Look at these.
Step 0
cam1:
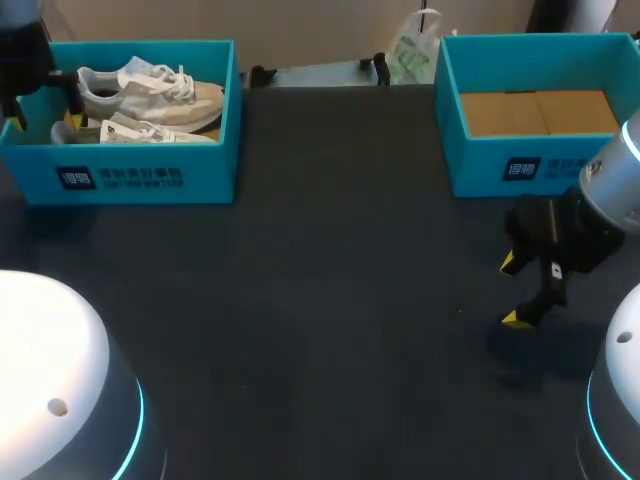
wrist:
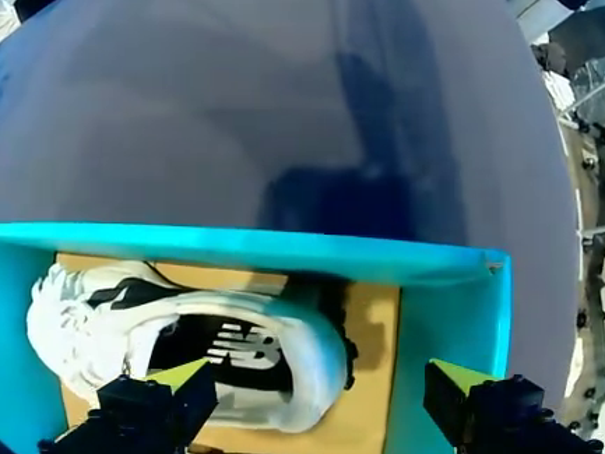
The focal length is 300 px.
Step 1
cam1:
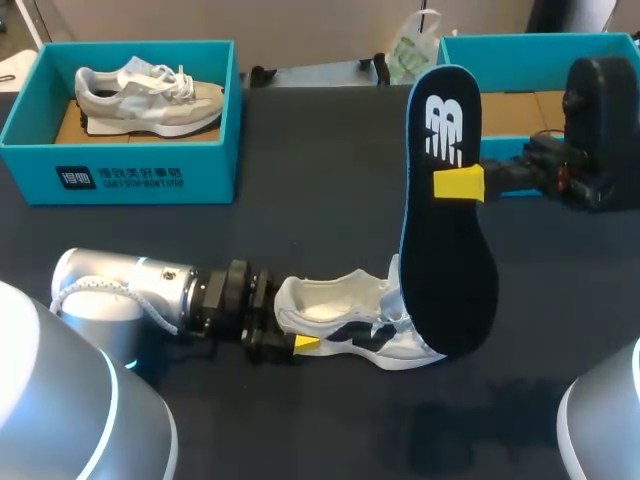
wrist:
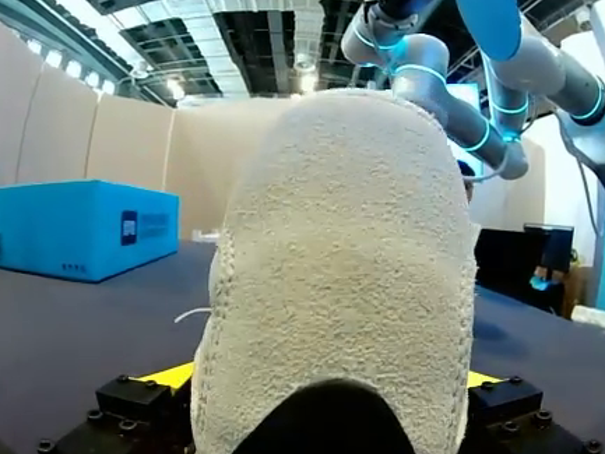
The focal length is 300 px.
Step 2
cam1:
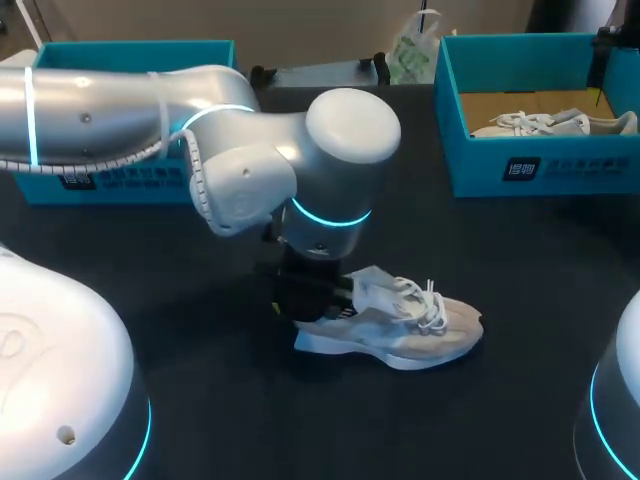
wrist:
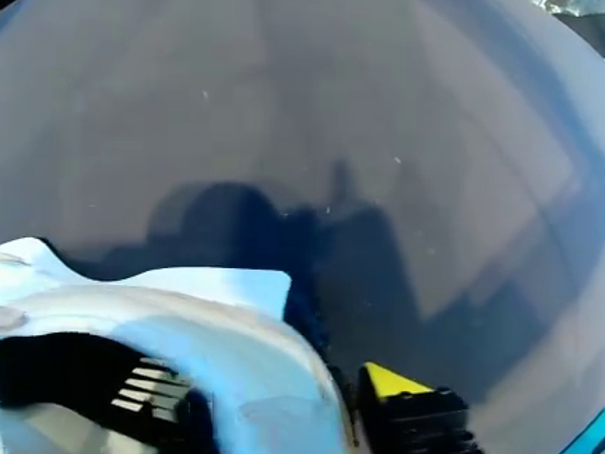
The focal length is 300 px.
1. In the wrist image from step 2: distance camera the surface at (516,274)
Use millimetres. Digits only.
177
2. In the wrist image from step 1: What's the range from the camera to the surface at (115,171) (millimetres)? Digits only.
2147
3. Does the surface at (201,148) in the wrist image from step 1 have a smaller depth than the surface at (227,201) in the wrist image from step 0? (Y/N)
N
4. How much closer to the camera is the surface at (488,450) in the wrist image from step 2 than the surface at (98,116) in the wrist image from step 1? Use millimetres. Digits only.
1760
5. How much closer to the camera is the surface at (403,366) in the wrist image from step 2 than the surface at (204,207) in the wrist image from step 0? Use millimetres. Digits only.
95
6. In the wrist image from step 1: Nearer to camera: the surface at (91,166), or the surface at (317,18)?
surface at (91,166)
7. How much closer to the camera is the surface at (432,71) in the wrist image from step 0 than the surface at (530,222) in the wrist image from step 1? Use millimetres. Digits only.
2002
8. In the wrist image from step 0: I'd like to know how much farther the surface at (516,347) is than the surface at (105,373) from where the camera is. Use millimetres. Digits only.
91
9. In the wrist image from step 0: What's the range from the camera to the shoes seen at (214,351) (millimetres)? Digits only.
184
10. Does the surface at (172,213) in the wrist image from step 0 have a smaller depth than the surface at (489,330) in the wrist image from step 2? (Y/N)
N
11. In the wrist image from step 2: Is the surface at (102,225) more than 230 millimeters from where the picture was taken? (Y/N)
N
